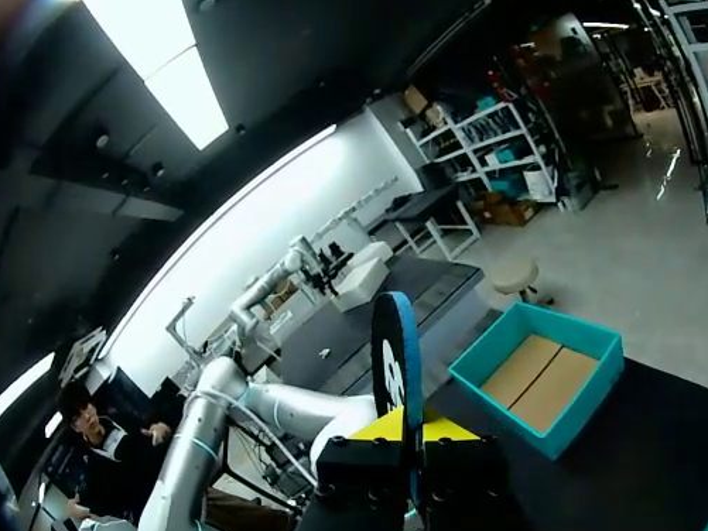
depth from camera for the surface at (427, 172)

Roughly 4.40 m.

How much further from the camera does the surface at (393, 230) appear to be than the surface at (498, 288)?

3.13 m more distance.

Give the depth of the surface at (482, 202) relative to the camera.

About 3.61 m.

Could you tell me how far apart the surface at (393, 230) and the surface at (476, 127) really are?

Approximately 2.17 m.

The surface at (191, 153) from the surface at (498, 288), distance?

~4.26 m

